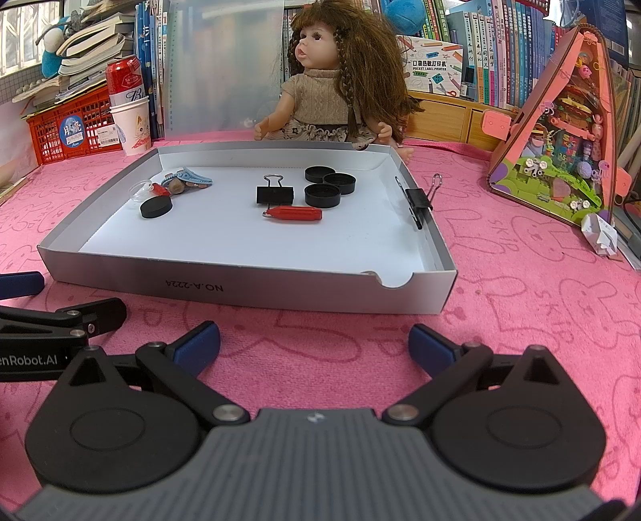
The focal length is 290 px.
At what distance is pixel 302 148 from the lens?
33.5 cm

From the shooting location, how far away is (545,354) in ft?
0.215

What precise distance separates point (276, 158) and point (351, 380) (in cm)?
27.6

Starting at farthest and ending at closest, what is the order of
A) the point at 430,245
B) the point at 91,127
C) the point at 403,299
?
1. the point at 91,127
2. the point at 430,245
3. the point at 403,299

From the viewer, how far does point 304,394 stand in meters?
0.132

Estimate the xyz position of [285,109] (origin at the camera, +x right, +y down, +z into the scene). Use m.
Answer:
(-0.043, -0.201, 0.377)

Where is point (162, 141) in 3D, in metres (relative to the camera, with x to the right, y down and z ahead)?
(-0.292, -0.214, 0.482)

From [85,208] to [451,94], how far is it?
0.541 meters

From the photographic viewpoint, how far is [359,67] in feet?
0.999

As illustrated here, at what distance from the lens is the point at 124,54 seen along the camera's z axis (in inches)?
14.90

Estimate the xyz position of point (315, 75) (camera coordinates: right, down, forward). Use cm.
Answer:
(-0.2, -24.2, 35.1)

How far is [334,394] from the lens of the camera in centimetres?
13.2

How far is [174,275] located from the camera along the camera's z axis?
6.25 inches

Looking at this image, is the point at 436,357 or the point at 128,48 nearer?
the point at 436,357

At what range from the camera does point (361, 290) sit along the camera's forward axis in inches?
6.20

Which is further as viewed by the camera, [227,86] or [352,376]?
[227,86]

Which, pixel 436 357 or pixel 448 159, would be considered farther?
pixel 448 159

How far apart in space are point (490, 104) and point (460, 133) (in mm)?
91

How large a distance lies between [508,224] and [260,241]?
248mm

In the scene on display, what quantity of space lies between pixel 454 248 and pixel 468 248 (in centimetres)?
1.4

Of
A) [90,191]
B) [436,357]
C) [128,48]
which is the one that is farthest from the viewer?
[128,48]

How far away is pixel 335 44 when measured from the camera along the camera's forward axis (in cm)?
31.2

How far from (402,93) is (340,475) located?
1.337 feet
